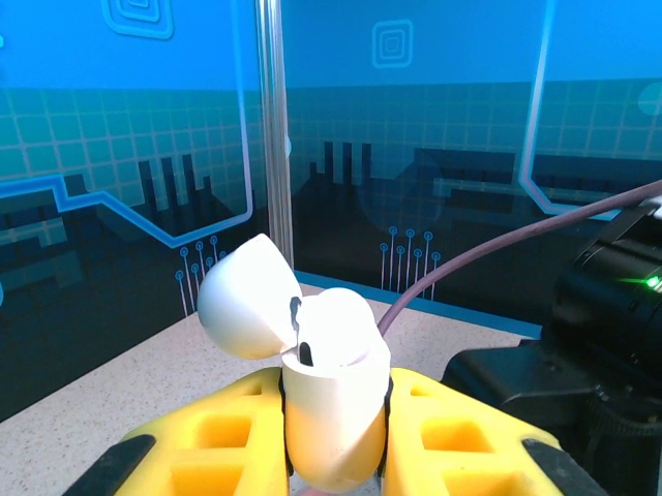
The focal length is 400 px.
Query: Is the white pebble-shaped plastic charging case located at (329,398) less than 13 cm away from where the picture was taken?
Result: Yes
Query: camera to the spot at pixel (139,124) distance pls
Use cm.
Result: 62.1 cm, roughly.
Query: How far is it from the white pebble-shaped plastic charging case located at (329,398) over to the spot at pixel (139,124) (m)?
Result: Looks like 0.661 m.
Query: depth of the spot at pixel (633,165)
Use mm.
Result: It's 586 mm away.
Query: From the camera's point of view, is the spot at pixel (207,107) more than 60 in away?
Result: No
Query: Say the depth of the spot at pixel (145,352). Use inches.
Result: The spot at pixel (145,352) sits about 25.6 in away.
